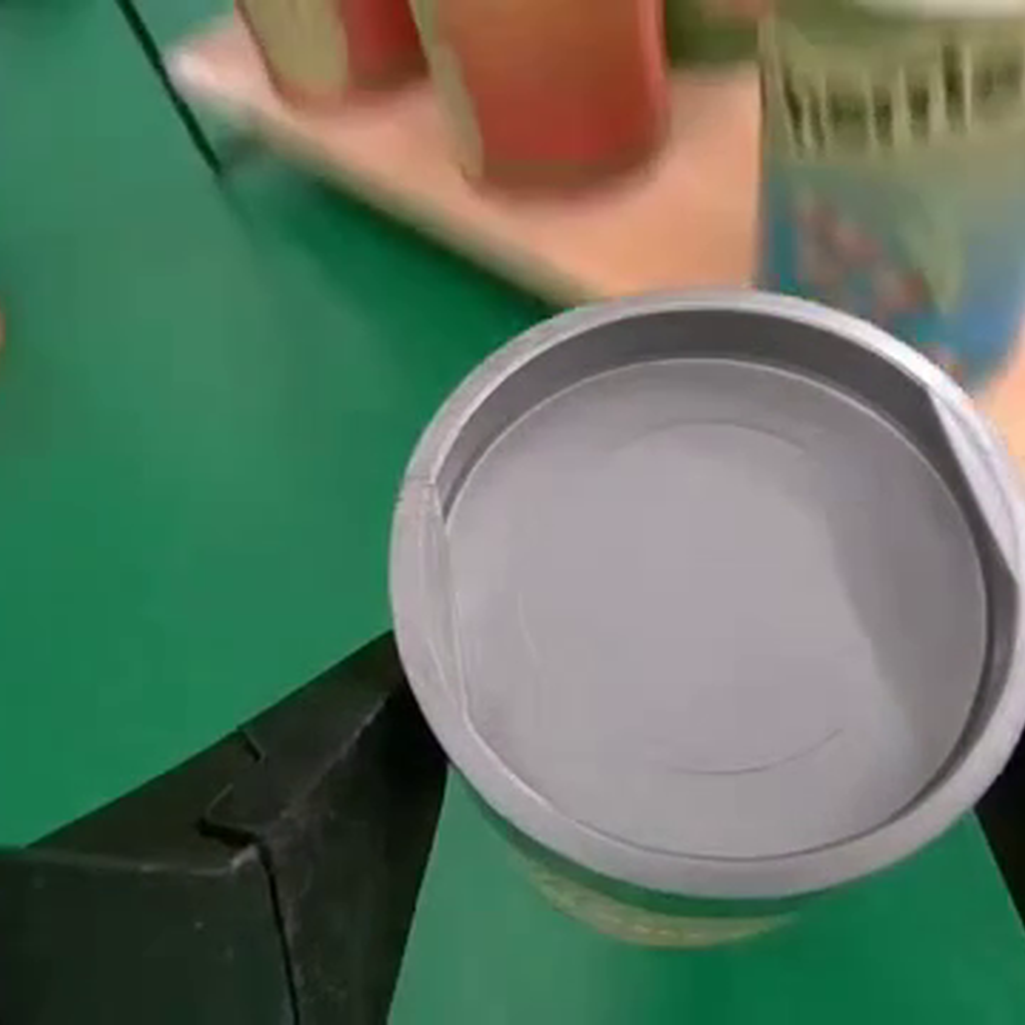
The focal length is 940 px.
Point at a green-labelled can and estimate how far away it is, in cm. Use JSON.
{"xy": [713, 582], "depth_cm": 9.4}
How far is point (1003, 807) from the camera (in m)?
0.09
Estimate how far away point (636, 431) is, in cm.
10.2
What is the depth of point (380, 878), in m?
0.08
